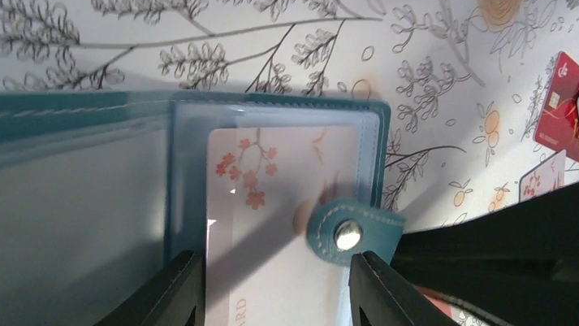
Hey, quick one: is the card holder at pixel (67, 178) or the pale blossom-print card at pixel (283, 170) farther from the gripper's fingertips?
the card holder
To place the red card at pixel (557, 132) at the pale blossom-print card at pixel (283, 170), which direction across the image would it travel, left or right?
left
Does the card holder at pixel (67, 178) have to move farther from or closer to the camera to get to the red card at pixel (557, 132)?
farther
